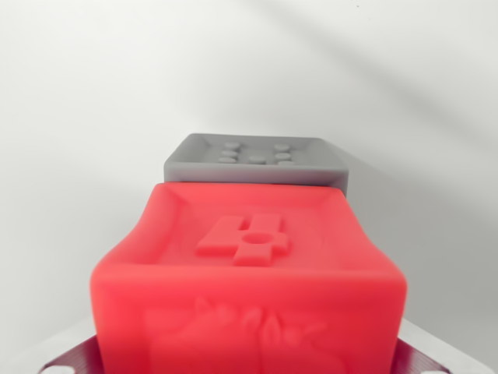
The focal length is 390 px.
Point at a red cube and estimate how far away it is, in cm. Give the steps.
Position in the image: (232, 278)
Edges: (92, 278), (403, 278)
Span in pixels = 403 − 92 = 311 px
True span ≈ 5.4 cm
Distance = focal length × true span / span in pixels = 390 × 5.4 / 311 = 6.8 cm
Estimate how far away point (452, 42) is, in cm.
14.9
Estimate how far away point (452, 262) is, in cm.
17.4
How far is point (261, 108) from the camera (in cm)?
15.5
